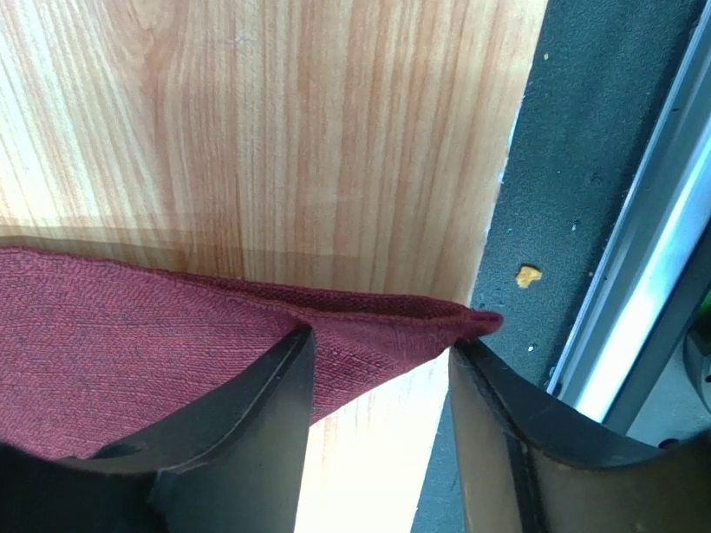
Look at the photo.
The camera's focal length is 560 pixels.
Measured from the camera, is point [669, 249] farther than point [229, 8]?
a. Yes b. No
a.
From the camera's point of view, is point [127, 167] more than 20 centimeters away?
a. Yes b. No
b.
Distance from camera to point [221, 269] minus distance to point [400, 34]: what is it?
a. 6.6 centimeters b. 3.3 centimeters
b.
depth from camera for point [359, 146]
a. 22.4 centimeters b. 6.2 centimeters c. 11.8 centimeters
c.
